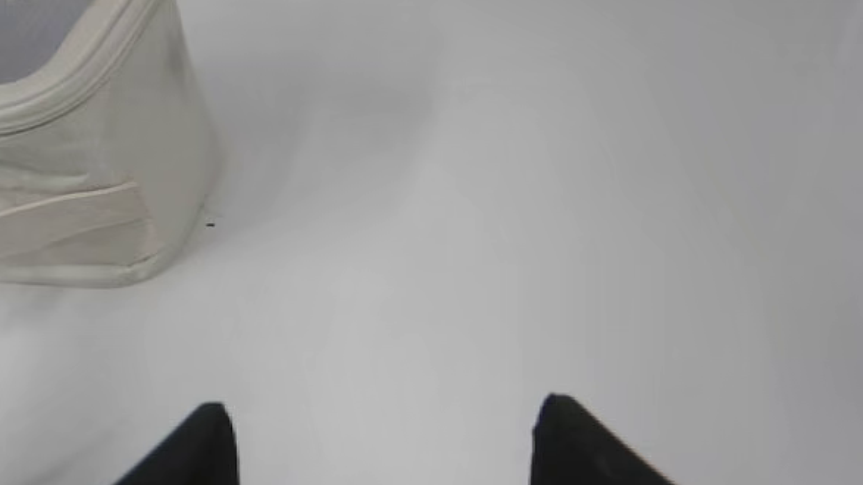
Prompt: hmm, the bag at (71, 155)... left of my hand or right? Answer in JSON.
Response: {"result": "left"}

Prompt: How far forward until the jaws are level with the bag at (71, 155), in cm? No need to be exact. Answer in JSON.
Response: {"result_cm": 22}

